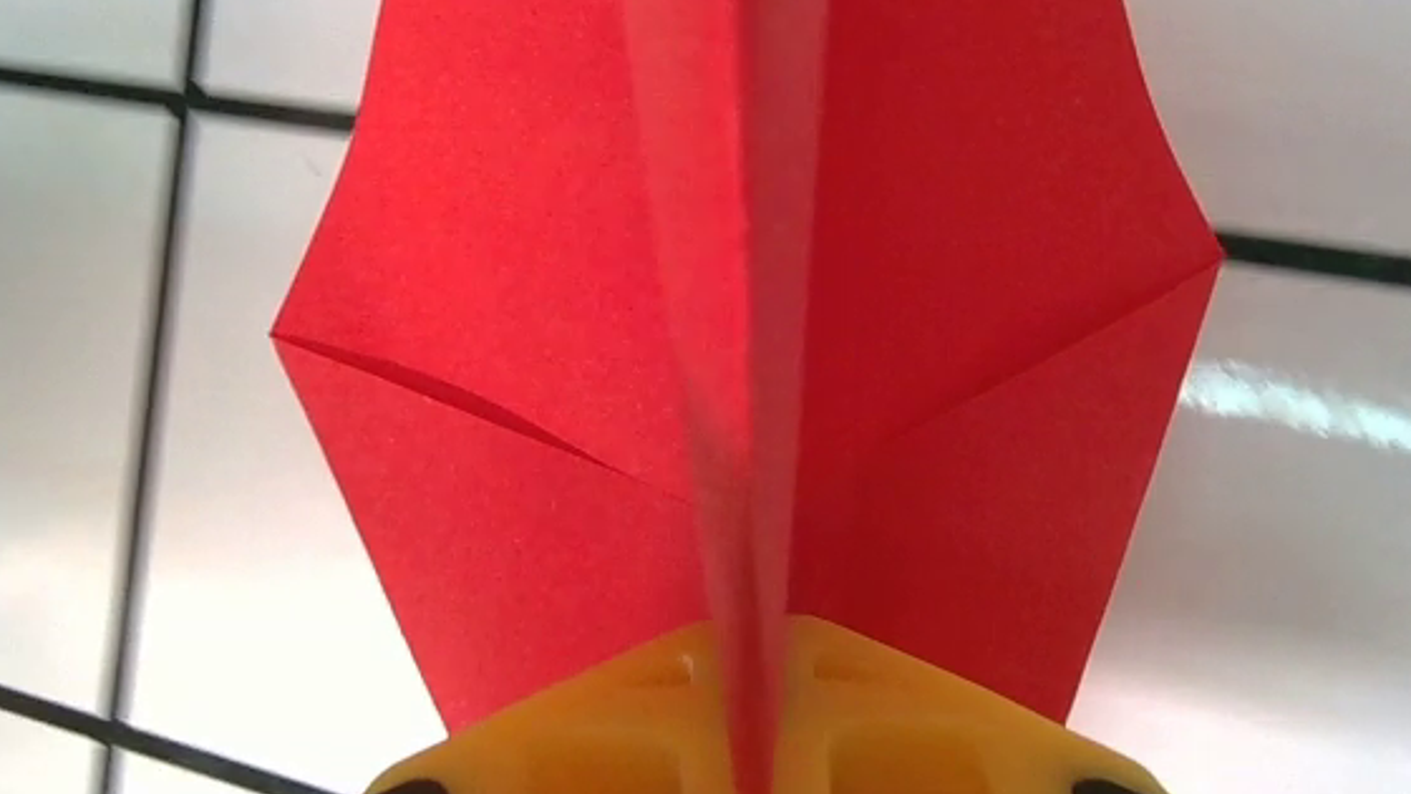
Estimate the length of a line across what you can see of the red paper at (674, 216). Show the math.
Physical size ≈ 8.6 cm
Edge pixels: (357, 127), (1184, 360)
Size in the image = √((1184 - 357)² + (360 - 127)²) = 859 px
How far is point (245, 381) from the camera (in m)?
0.149
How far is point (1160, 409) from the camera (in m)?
0.101
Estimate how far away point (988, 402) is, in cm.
9.4
